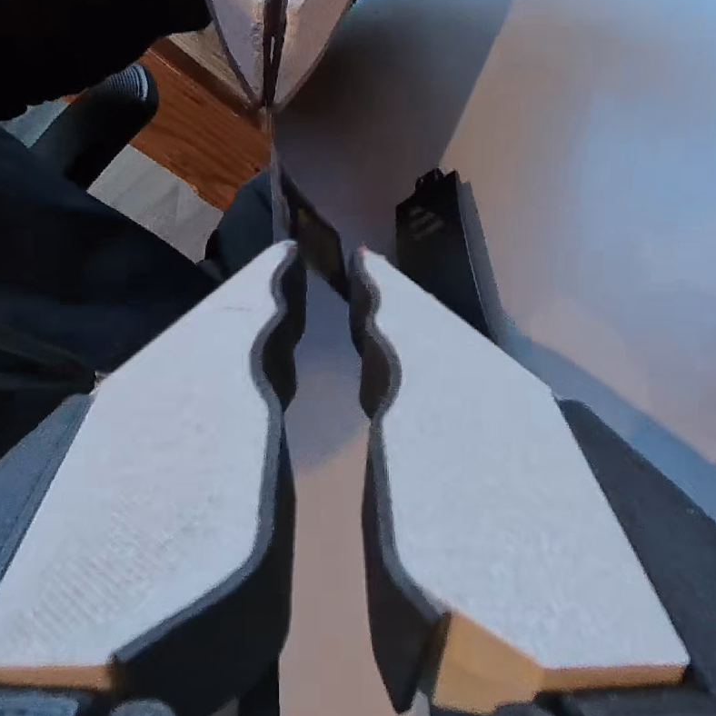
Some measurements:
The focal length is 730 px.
**Question:** What's the as-the-crow-flies distance from the point at 630,340 to the point at 316,293 (cm)?
**Answer:** 12cm.

**Question:** What's the as-the-crow-flies distance from the point at 561,190 to the point at 179,41 (cm)?
**Answer:** 89cm.

**Question:** What's the as-the-crow-flies distance from the point at 684,467 to the point at 408,105 (cm)?
**Answer:** 17cm.

**Question:** How far is the point at 316,293 from me, looking through this camera (cm)?
**Answer:** 27cm.

**Question:** In this picture, how far from the camera is the point at 408,105 (cm)?
**Answer:** 27cm.

